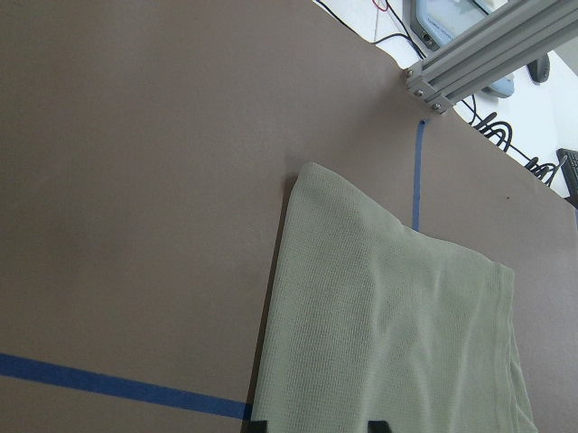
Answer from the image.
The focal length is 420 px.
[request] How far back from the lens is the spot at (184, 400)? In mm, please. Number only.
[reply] 256
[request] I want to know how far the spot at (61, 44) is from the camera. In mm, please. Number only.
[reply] 276
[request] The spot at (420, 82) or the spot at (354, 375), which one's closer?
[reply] spot at (354, 375)
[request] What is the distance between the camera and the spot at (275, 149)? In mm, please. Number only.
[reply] 358
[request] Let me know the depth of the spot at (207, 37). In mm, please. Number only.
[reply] 349
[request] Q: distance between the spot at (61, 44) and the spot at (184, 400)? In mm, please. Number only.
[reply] 243
